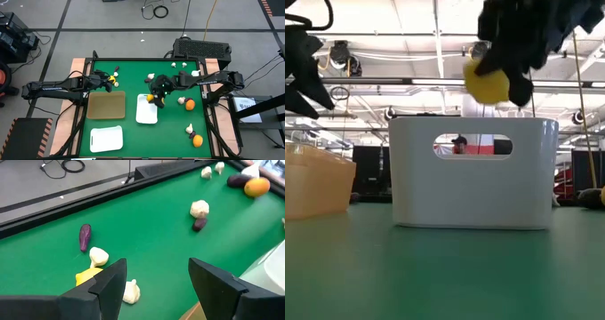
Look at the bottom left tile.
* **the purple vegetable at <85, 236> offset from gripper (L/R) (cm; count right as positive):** -12
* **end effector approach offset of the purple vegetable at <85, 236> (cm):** 17
